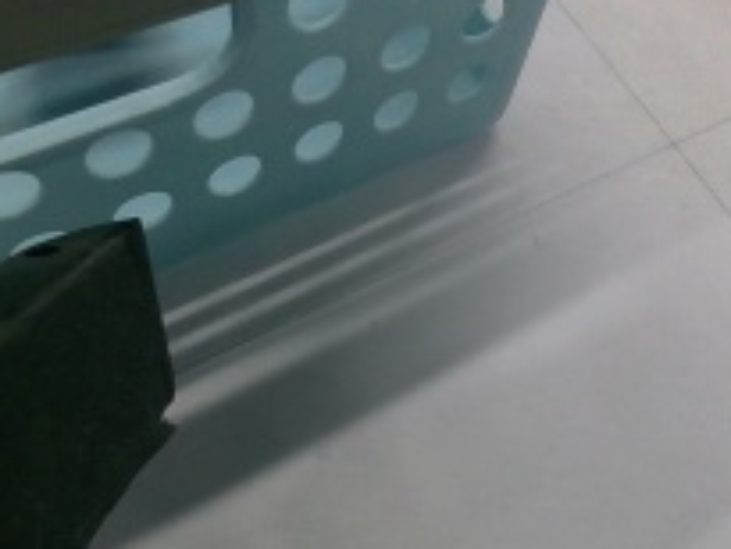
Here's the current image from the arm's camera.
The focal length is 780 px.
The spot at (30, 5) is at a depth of 7.1 cm.
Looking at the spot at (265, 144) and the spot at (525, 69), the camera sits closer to the spot at (265, 144).
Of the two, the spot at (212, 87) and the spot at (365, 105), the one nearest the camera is the spot at (212, 87).
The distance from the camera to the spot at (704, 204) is 15.6 cm.
